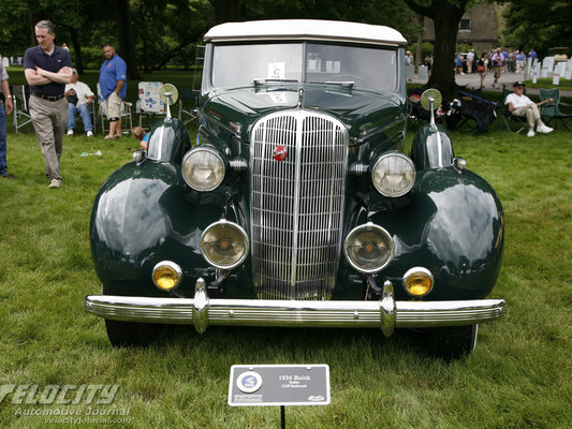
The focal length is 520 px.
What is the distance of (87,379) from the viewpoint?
301 centimetres

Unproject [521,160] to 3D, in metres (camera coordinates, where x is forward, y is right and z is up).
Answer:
(9.58, 4.33, 1.00)

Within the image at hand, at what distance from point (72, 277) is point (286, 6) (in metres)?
15.7

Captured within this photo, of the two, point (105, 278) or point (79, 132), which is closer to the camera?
point (105, 278)

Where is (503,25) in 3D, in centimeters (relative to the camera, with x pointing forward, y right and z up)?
(5867, 2456, 2136)

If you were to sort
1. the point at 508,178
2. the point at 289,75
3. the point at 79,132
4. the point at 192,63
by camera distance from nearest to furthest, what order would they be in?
1. the point at 289,75
2. the point at 508,178
3. the point at 79,132
4. the point at 192,63

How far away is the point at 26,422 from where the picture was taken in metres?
2.63

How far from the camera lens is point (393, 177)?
9.99ft

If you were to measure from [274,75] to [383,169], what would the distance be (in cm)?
144

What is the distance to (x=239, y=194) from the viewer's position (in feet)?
10.7

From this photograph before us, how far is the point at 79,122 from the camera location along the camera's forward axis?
13147mm

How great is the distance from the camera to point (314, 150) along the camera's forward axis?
298 cm

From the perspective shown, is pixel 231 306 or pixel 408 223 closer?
pixel 231 306

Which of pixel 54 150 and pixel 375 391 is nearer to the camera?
pixel 375 391

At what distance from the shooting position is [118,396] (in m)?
2.86

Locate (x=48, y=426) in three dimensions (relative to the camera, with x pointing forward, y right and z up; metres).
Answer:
(2.62, -1.20, -1.08)

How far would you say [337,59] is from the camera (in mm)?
4086

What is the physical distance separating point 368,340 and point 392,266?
716mm

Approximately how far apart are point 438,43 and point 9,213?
45.4 ft

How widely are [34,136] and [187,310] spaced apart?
9.92 metres

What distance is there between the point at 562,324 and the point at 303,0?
49.2 ft

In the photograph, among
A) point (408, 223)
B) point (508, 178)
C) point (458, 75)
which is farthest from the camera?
point (458, 75)

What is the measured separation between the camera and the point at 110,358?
10.4ft
